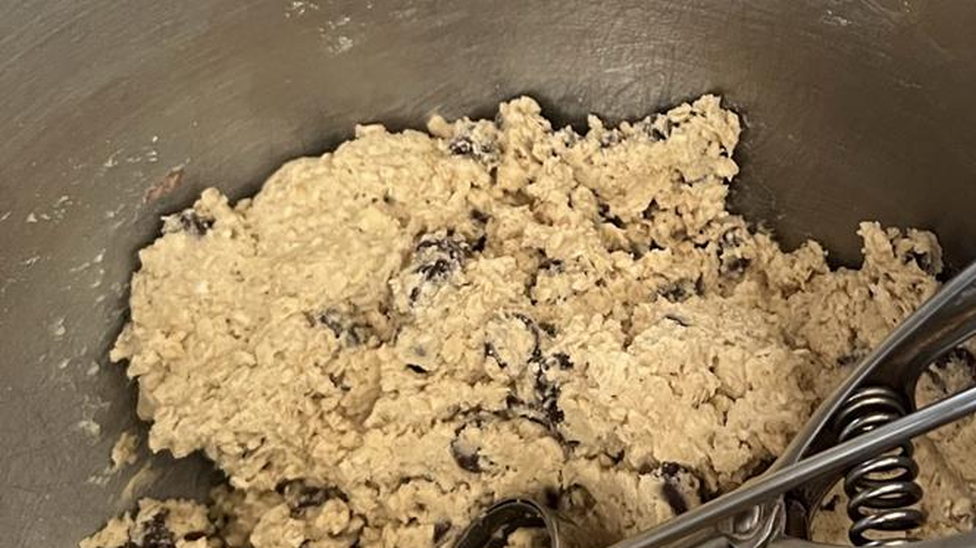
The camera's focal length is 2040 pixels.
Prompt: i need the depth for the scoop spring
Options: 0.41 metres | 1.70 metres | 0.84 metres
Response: 0.41 metres

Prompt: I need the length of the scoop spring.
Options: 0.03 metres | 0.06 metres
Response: 0.03 metres

